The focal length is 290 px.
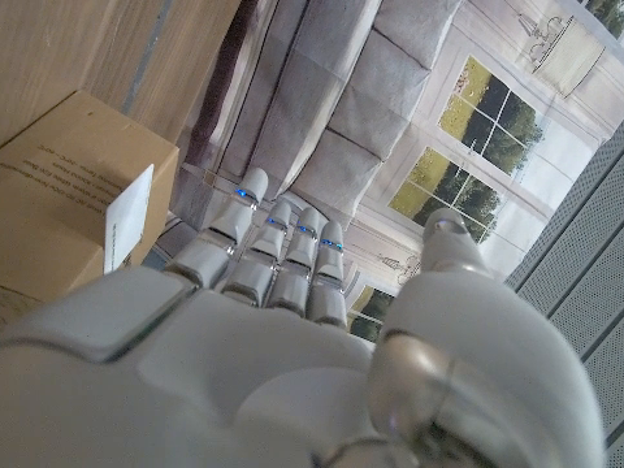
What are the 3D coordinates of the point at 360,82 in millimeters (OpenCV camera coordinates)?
(98, -276, 571)

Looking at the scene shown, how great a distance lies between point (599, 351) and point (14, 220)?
1.59 metres

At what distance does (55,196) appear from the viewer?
8.09 inches

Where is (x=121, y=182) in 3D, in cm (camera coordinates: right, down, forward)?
(-14.6, -3.6, 23.1)

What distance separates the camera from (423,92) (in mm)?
588

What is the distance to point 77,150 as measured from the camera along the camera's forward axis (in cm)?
22.6

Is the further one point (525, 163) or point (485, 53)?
point (525, 163)

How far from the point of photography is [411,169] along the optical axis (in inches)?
24.98

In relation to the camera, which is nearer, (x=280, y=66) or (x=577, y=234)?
(x=280, y=66)

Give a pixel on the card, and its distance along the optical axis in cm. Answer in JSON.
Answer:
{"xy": [129, 217], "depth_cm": 22.3}

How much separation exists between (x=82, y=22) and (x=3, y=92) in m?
0.07

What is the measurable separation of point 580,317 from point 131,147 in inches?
62.69

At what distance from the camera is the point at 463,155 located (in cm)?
62.8

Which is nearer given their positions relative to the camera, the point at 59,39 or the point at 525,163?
the point at 59,39

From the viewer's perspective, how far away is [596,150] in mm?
672

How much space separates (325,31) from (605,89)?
658 mm

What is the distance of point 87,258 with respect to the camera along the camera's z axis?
199 millimetres

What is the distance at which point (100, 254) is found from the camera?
0.21 m
